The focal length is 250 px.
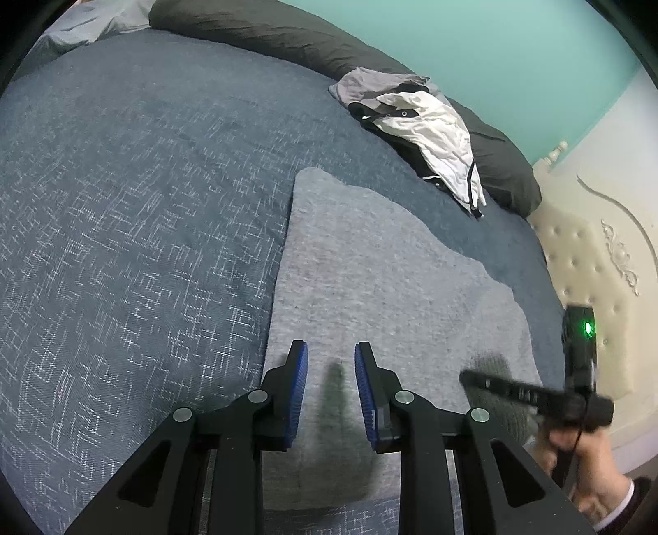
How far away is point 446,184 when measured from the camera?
1.866 ft

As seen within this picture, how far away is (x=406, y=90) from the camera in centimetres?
56.2

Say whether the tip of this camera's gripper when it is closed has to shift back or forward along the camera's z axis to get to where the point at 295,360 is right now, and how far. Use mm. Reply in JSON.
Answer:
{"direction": "back", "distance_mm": 28}

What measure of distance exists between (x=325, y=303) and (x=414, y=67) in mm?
1060

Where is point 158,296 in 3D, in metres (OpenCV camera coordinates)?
(-0.117, 0.011, 0.138)

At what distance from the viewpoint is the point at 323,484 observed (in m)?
0.113

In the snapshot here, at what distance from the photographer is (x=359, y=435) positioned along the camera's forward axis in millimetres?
142

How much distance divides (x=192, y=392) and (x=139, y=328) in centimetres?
5.2

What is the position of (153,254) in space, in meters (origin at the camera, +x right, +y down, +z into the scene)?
(-0.130, -0.018, 0.148)

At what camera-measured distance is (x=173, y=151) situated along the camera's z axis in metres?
0.202

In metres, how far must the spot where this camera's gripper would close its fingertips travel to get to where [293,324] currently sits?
0.050

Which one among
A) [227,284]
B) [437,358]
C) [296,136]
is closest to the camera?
[227,284]

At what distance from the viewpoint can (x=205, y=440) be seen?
0.060 meters

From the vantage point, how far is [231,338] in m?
0.154

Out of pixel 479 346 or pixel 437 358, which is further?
pixel 479 346

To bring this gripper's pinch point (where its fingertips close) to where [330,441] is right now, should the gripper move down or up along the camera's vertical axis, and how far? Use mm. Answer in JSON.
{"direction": "down", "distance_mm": 64}

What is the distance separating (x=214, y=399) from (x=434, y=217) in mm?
480

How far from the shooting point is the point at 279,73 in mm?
492

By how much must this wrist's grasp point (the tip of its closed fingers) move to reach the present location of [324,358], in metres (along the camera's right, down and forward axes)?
(-0.007, 0.020, 0.038)

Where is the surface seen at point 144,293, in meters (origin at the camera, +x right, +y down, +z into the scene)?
(-0.125, 0.009, 0.133)

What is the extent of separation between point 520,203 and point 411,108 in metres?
0.777

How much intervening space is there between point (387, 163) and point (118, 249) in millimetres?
479

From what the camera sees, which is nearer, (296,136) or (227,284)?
(227,284)

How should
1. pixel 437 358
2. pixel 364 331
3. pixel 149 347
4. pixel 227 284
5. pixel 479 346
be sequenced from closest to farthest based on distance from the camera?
pixel 149 347 < pixel 227 284 < pixel 364 331 < pixel 437 358 < pixel 479 346

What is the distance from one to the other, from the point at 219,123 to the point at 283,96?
0.744 feet

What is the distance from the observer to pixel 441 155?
55.7 centimetres

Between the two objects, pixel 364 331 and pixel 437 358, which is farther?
pixel 437 358
